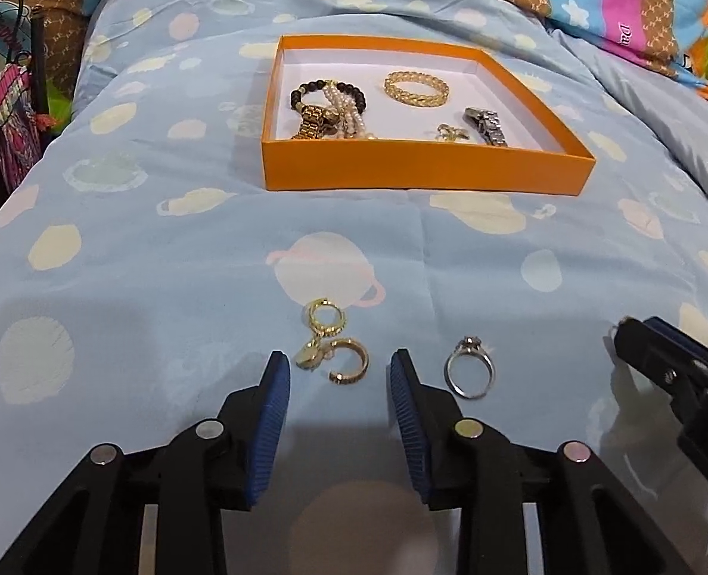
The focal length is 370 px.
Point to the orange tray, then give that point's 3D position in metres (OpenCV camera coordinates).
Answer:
(422,168), at (0.036, -0.062, 0.184)

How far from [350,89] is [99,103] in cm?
23.8

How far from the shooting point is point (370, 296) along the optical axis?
0.151 m

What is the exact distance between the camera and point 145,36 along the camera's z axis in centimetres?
38.5

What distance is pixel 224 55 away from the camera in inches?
12.06

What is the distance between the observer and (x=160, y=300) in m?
0.140

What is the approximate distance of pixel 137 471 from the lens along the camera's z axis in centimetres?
6.6

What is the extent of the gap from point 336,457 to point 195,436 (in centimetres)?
5.4

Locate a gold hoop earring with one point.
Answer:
(349, 362)

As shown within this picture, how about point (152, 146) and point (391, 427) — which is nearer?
point (391, 427)

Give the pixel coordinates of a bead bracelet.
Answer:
(327, 99)

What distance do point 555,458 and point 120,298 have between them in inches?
6.59

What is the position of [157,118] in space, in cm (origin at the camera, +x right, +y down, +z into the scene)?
(-15.0, -12.7, 22.8)

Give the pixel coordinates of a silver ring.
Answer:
(469, 366)

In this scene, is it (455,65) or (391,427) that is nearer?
(391,427)

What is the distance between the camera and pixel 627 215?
20.7cm

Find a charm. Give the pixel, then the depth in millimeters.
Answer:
(325, 317), 144 millimeters

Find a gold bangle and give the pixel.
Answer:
(416, 89)

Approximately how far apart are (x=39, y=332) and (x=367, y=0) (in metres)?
0.555

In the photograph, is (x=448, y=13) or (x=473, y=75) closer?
(x=473, y=75)

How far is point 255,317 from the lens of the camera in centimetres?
14.1

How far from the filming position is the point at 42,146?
0.323 m

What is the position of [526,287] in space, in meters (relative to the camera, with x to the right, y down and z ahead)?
(0.082, 0.001, 0.160)
